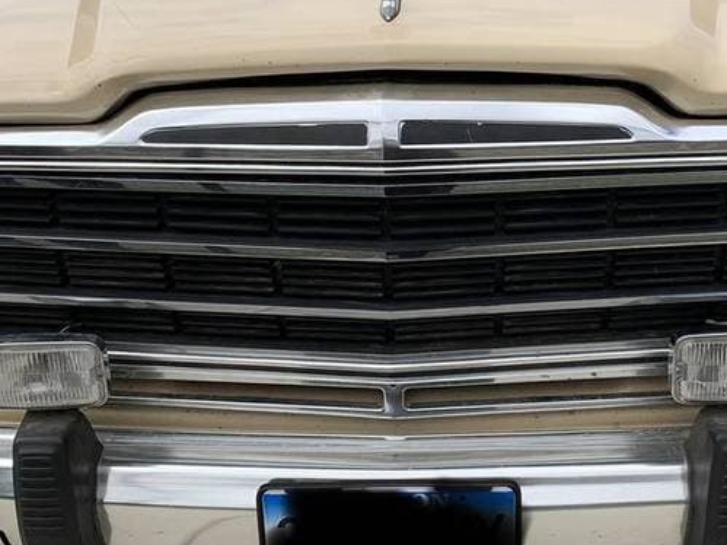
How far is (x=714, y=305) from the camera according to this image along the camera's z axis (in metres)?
1.79

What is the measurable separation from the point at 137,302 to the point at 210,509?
0.33 metres

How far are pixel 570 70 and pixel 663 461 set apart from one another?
60 cm

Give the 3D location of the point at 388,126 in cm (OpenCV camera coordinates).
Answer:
(3, -21, 163)

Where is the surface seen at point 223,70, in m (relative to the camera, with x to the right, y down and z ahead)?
(-0.20, -0.29, 1.69)

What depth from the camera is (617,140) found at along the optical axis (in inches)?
64.2

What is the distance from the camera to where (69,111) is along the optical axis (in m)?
1.71

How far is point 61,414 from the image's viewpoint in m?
1.85

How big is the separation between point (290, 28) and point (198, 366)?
1.80 feet

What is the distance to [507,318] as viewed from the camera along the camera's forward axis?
5.95 feet

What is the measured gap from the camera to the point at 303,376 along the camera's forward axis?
1858mm

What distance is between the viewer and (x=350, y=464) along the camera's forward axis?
1.80m

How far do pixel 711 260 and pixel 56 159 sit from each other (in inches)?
38.9

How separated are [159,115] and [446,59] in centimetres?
42

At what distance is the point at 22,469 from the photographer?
70.2 inches

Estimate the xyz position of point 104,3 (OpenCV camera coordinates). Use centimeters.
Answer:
(-43, -45, 196)

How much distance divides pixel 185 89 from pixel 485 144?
0.45 metres

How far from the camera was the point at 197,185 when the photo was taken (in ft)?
5.62
